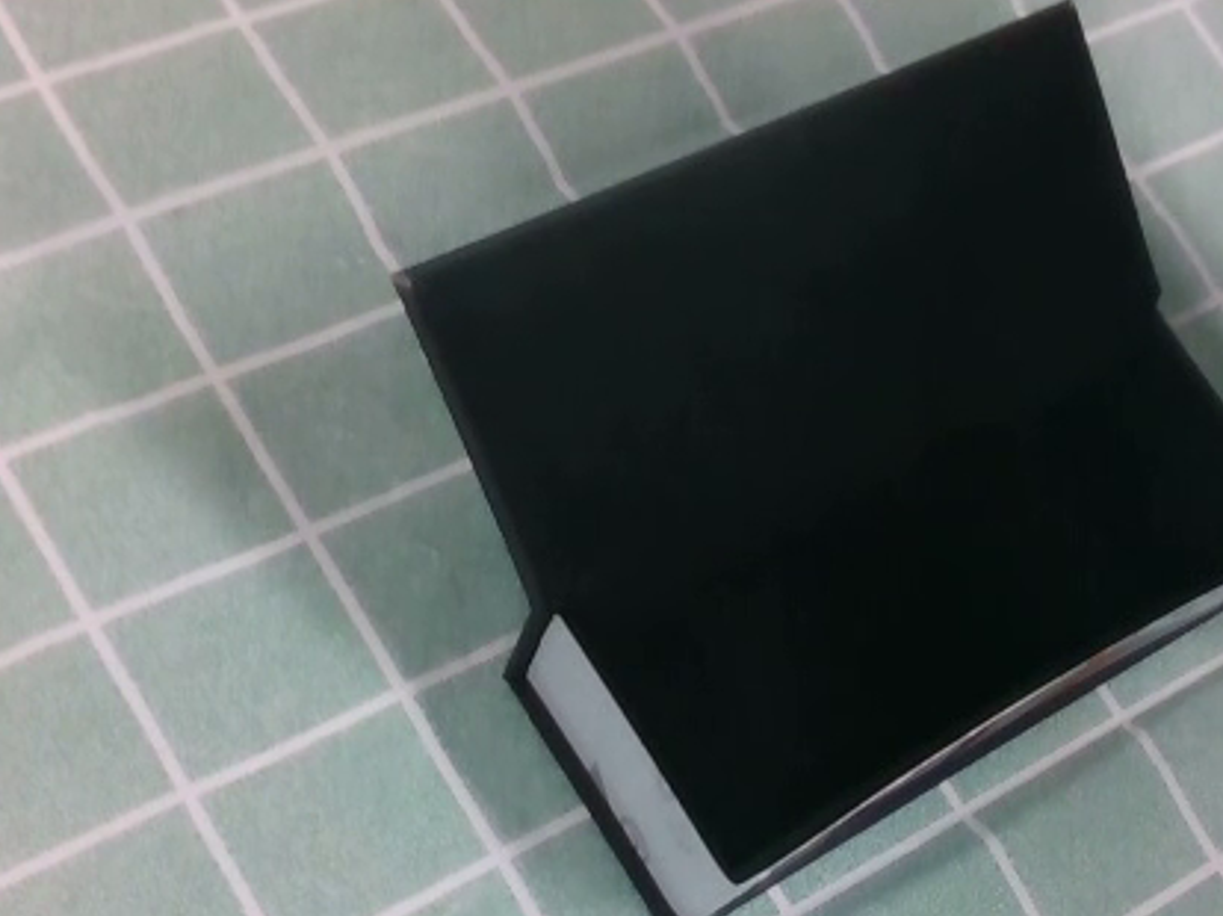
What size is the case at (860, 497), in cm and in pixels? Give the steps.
Actual size ≈ 12.5 cm
Edges: (700, 152), (977, 746)
Size in pixels = sqrt((977 - 700)^2 + (746 - 152)^2) = 655 px
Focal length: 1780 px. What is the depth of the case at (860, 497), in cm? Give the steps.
Distance from the camera = focal length * actual size / size in pixels = 1780 * 12.5 / 655 = 34.0 cm
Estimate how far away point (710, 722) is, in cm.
33.1
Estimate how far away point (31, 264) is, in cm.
37.4
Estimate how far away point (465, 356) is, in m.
0.308
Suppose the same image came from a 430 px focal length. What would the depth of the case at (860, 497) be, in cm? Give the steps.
Distance from the camera = focal length * actual size / size in pixels = 430 * 12.5 / 655 = 8.2 cm
